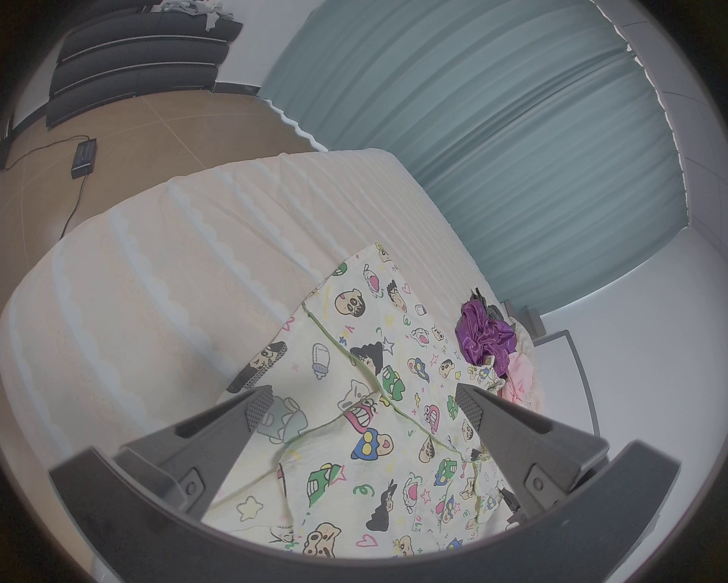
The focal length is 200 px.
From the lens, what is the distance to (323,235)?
0.296m

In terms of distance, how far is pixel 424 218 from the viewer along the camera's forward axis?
2.477ft

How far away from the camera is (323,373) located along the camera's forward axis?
192 mm

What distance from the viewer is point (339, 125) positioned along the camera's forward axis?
3.933 feet

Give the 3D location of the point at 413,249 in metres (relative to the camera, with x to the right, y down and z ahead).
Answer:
(0.136, -0.110, 0.508)

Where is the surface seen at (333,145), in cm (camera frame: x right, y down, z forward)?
(-22.9, -113.4, 131.1)

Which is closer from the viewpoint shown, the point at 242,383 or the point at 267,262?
the point at 242,383

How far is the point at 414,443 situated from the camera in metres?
0.222

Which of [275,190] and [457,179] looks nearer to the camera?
[275,190]

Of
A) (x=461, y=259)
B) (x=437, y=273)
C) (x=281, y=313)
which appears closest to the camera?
(x=281, y=313)

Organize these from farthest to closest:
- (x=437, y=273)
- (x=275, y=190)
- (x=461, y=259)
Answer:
(x=461, y=259) > (x=437, y=273) > (x=275, y=190)

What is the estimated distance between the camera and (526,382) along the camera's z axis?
508mm

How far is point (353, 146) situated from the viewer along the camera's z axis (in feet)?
4.196

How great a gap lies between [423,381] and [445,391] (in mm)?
82

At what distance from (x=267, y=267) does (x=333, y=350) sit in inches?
4.72

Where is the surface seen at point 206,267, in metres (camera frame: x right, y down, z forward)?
(-0.152, -0.023, 0.159)

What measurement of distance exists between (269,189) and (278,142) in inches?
49.36

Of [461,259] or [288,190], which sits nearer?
[288,190]

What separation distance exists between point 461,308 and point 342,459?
0.548m

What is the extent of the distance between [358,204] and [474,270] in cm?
89.2

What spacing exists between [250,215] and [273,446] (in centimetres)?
25.1

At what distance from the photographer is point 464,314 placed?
0.552 meters

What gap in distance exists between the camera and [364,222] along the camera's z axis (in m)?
0.398
